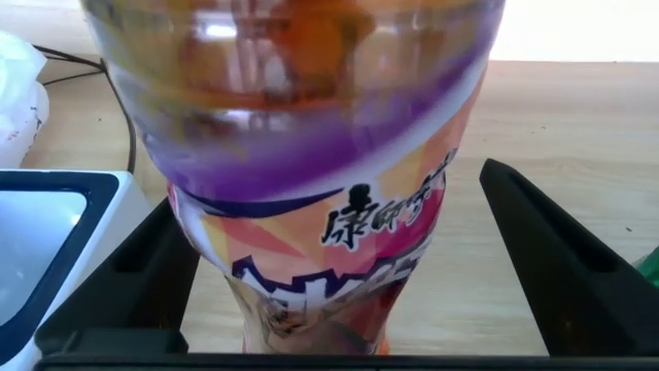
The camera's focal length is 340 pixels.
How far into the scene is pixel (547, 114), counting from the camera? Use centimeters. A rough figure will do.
35 cm.

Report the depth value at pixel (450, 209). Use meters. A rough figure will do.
0.25 m.

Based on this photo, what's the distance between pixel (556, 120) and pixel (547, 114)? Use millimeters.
11 mm.

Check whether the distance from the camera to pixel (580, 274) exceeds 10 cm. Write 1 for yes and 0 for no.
0

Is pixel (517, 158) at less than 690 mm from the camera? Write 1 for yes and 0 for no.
1

